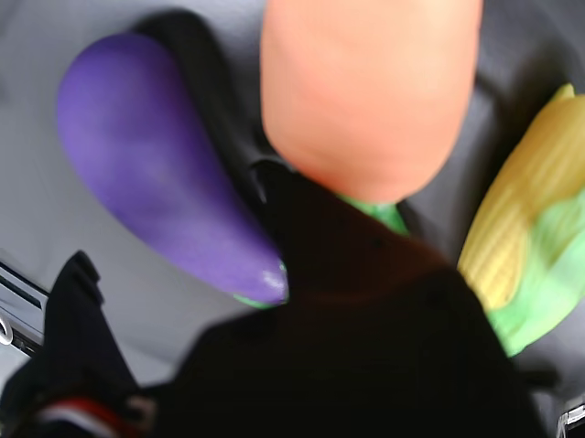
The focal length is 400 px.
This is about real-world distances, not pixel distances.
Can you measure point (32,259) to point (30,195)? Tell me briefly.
Close to 7 centimeters.
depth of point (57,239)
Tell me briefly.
Close to 20 centimeters.
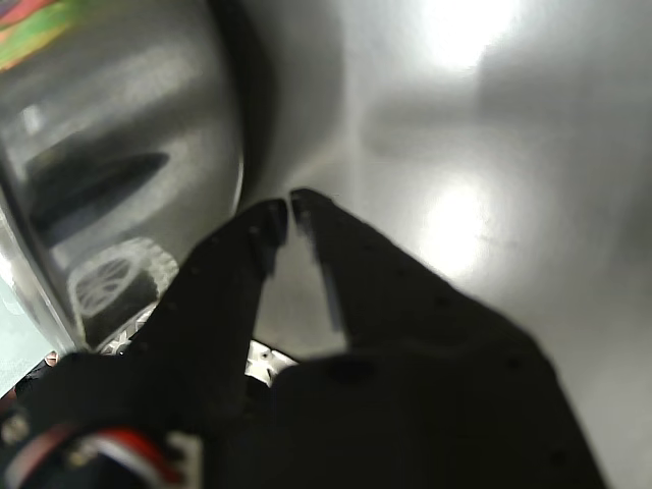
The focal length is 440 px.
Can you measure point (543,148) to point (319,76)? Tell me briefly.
Close to 7 centimeters.
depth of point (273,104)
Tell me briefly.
Close to 15 centimeters.
